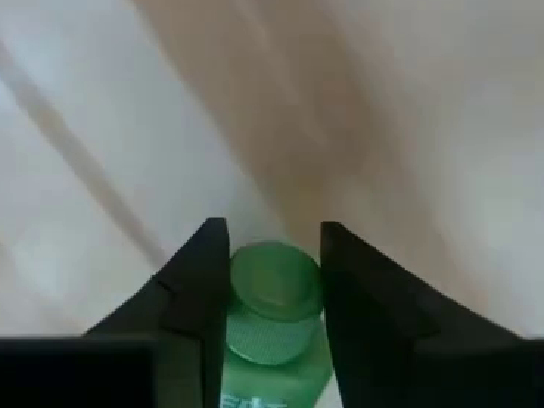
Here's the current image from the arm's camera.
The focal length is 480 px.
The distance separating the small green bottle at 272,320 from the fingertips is 0.02 m.
